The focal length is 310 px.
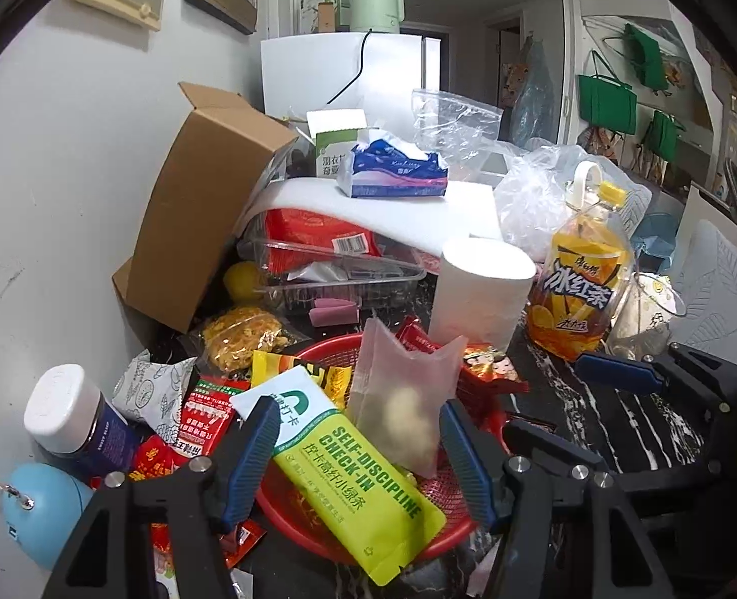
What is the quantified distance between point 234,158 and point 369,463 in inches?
9.69

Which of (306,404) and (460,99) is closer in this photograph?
(306,404)

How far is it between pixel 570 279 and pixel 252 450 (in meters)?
0.31

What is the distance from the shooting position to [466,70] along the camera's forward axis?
2549 millimetres

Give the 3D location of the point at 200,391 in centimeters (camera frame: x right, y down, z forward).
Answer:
(-16.2, 8.7, 25.9)

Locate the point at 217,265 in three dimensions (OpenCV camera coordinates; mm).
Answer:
(-156, -38, 296)

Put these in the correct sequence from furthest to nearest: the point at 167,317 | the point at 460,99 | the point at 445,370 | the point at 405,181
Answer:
the point at 460,99 > the point at 405,181 > the point at 167,317 > the point at 445,370

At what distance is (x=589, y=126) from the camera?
1.34m

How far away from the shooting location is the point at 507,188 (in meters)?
0.42

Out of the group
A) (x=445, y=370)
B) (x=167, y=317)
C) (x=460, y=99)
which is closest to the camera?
(x=445, y=370)

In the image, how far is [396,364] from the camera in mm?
164

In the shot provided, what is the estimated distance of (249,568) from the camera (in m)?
0.14

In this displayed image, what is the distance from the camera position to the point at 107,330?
0.26 metres

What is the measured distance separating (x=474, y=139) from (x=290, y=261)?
0.42 metres

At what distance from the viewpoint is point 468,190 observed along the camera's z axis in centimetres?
45.3

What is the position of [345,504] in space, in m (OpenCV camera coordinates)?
(-0.010, 0.095, 0.122)

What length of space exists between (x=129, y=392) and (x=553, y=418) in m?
0.41

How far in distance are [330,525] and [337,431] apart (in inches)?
1.97

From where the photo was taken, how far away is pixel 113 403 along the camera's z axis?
213 mm

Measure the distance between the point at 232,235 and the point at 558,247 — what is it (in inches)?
12.75

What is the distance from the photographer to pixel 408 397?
18.3 centimetres

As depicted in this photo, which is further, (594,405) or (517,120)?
(517,120)

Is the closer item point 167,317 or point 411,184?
point 167,317
